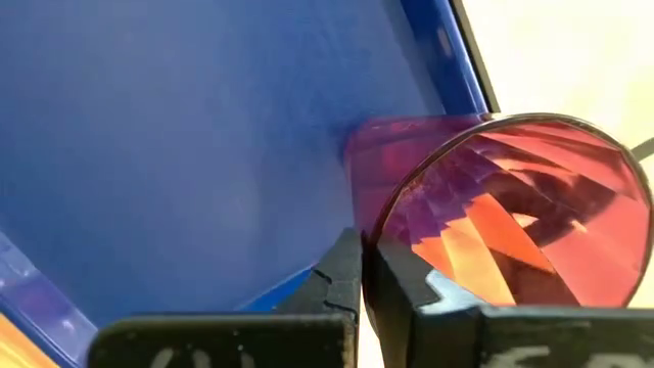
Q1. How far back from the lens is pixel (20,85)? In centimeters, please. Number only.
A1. 20.3

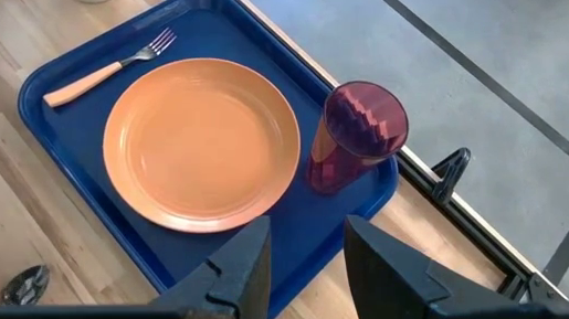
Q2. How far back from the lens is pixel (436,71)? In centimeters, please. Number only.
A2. 185.5

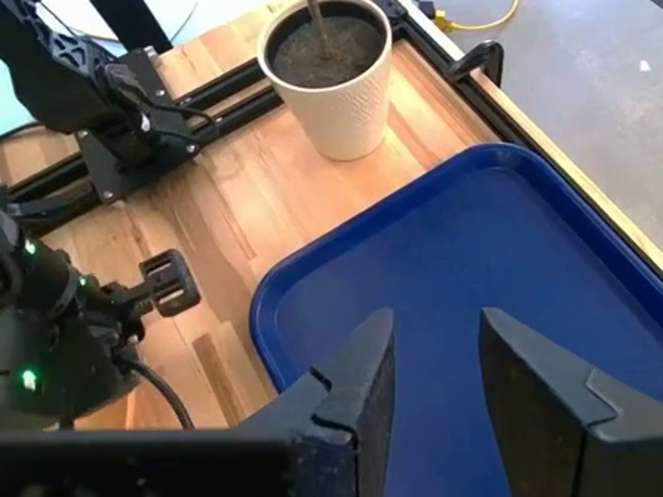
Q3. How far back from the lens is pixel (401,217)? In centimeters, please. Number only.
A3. 52.4

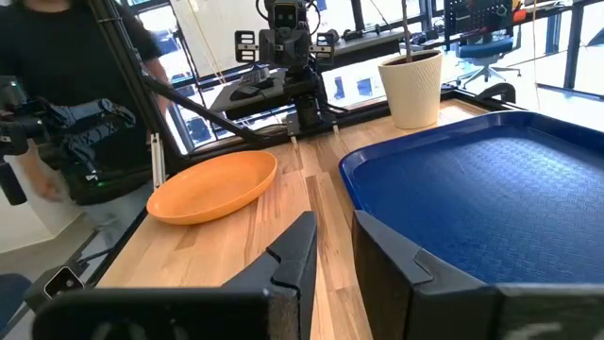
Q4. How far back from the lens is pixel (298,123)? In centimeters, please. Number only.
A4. 79.5

